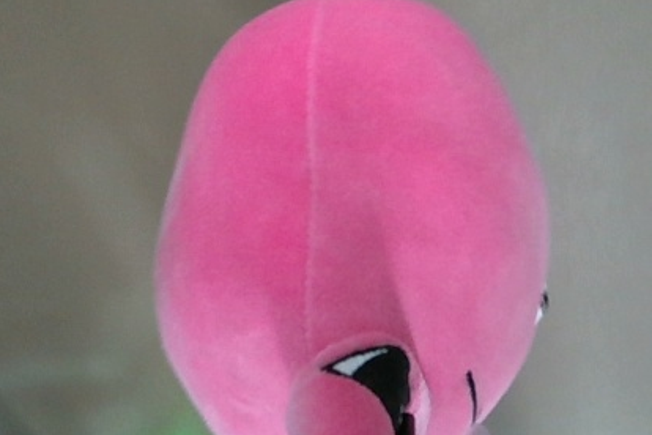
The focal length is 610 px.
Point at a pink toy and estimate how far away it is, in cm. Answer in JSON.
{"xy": [353, 248], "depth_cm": 16.7}
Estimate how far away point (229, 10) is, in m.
0.479
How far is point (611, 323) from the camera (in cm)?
65.3
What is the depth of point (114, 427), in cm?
78.2
